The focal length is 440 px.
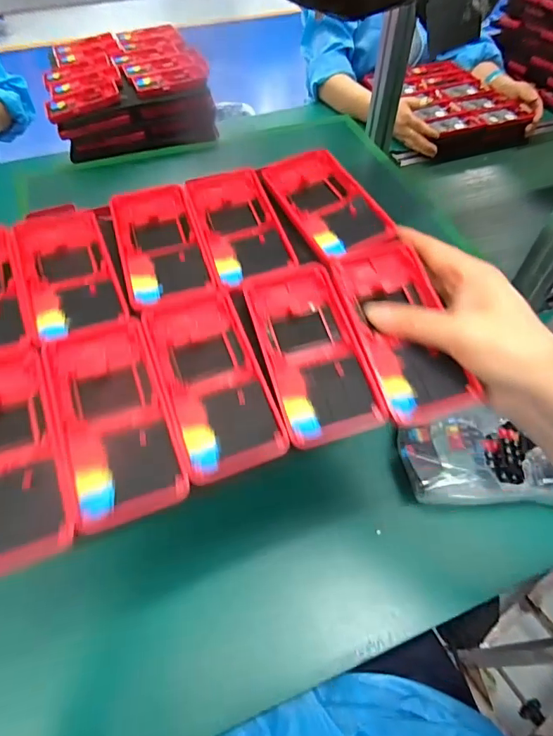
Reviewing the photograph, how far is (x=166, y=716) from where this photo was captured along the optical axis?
0.569 metres

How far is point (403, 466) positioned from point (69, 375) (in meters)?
0.391

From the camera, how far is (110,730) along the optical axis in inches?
20.82

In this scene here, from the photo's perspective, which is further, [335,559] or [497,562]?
[335,559]

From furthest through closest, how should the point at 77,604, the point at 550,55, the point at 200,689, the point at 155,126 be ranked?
1. the point at 550,55
2. the point at 155,126
3. the point at 200,689
4. the point at 77,604

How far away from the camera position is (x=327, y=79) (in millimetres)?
1085

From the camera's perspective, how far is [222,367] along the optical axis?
291 millimetres

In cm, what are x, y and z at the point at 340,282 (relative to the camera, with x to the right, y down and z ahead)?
(4.4, -5.9, 30.0)

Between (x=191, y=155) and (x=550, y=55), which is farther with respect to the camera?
(x=550, y=55)

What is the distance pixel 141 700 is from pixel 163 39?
1.168 meters

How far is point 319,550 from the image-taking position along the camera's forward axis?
0.672 m

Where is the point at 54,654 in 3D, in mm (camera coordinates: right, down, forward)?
(-259, 334, 508)

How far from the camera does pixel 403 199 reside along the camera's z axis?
0.762 m

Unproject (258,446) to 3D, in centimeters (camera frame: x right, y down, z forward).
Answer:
(-1.1, 4.6, 25.9)

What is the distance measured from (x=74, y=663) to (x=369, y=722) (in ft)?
1.141

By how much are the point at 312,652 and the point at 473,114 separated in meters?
1.132

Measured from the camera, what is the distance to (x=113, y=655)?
556 millimetres

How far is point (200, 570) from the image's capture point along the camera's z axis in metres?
0.643

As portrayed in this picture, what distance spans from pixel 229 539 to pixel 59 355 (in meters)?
0.476

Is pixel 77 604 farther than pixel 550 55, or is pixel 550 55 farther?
pixel 550 55

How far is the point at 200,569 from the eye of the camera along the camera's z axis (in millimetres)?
643

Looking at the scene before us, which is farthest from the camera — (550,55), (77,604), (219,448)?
(550,55)

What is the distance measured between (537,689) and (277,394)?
3.962ft
